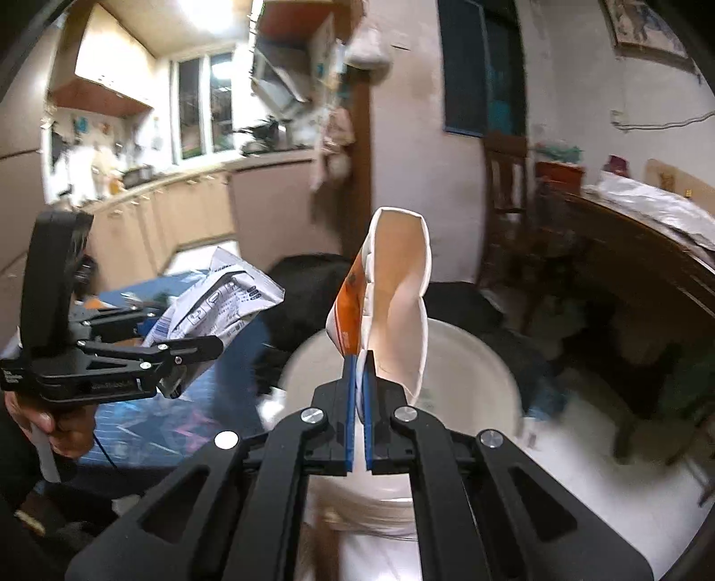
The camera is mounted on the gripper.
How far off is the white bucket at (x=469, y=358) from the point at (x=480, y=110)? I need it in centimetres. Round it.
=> ~139 cm
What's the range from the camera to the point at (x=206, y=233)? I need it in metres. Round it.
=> ~2.43 m
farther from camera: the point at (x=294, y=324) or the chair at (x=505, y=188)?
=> the chair at (x=505, y=188)
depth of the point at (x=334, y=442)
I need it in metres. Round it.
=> ~0.07 m
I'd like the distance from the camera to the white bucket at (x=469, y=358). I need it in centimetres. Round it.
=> ~32 cm
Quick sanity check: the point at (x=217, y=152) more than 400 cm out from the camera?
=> no
